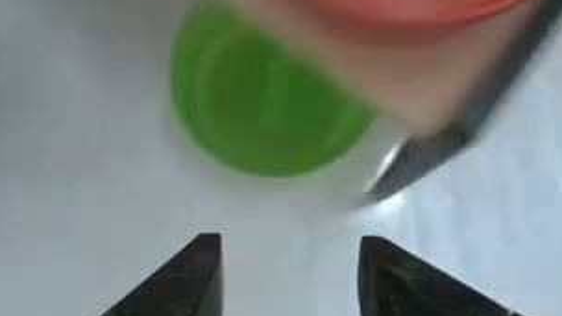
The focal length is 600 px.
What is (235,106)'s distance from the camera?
377 mm

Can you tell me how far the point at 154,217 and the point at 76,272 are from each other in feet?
0.192

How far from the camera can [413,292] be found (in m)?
0.080

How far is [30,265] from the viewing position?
35.9 cm

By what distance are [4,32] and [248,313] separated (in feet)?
0.792

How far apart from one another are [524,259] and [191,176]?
206mm

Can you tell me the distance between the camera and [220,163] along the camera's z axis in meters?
0.373

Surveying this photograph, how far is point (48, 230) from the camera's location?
0.363m

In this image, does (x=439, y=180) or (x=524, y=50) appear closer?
(x=524, y=50)

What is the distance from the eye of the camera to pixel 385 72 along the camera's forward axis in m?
0.231

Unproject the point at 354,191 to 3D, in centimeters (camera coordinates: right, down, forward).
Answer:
(4.4, 2.0, 37.2)

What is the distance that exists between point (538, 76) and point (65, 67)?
0.301 metres

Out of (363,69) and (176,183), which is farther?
(176,183)

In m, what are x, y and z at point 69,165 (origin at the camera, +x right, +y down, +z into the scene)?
(-0.134, 0.005, 0.370)

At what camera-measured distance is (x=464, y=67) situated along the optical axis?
227 mm

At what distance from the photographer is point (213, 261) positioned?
0.092 m

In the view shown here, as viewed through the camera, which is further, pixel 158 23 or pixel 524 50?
pixel 158 23

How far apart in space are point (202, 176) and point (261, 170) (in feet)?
0.121

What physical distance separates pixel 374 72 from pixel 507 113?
0.184m

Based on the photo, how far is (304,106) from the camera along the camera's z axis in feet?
1.241

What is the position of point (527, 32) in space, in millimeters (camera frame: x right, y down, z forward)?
(90, -46, 227)
